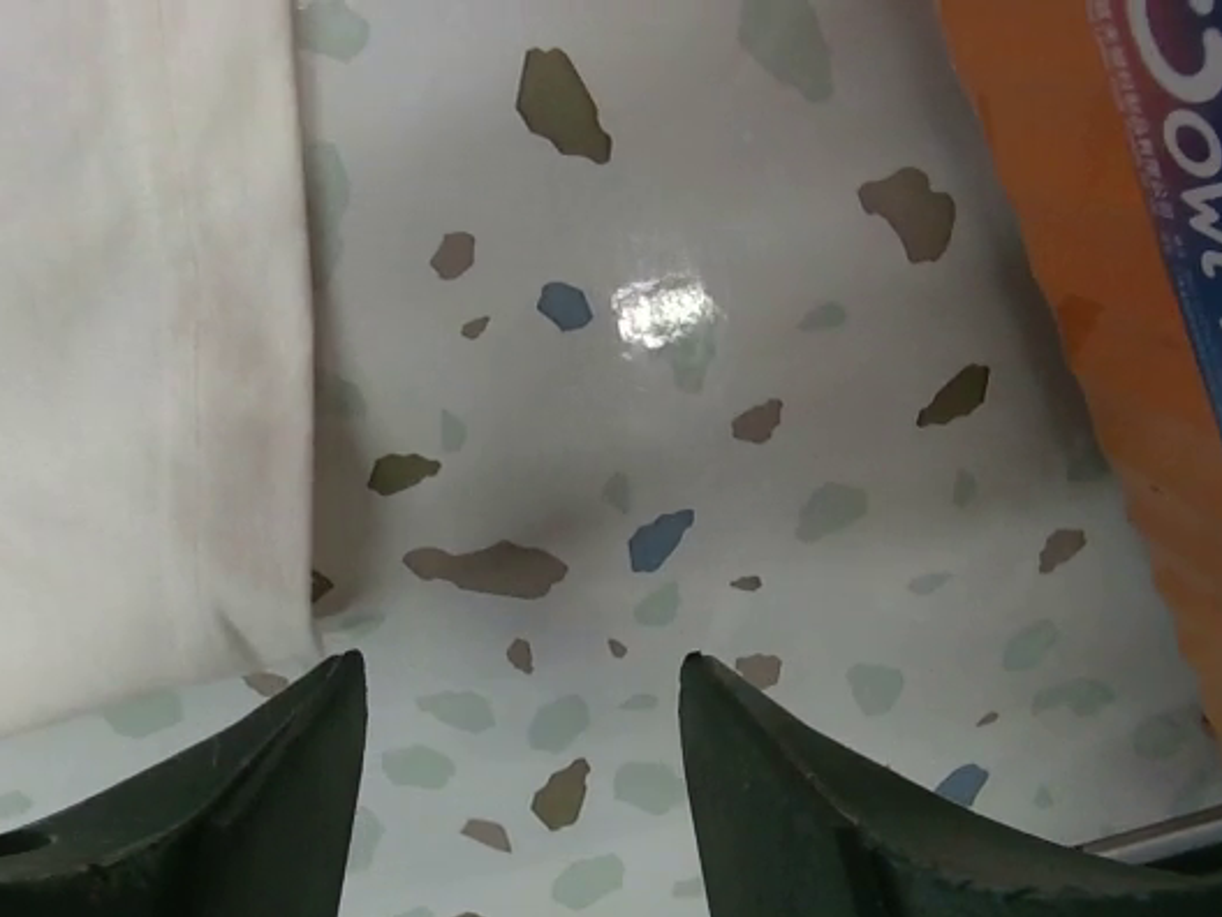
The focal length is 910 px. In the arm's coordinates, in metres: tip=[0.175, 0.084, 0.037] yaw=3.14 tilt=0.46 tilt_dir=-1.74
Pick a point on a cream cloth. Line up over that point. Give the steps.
Cream cloth: pixel (40, 290)
Spot straight below the gripper: (509, 590)
Offset right in the picture ≈ -0.076 m
Offset up in the picture ≈ 0.058 m
Picture right, in the arm's axes = (cos(yaw), sin(yaw)) = (cos(3.14), sin(3.14)) = (-1.000, 0.002)
Picture up, in the arm's axes = (-sin(yaw), cos(yaw)) = (-0.002, -1.000)
Move = offset right × picture right + offset up × picture up = -0.076 × (-1.000, 0.002) + 0.058 × (-0.002, -1.000) = (0.076, -0.058) m
Goal = tip + move = (0.175, 0.084) + (0.076, -0.058) = (0.251, 0.026) m
Distance to move = √(0.076² + (-0.058)²) = 0.096 m
Already lined up (within 0.02 m)? 0.096 ≥ 0.02, so no
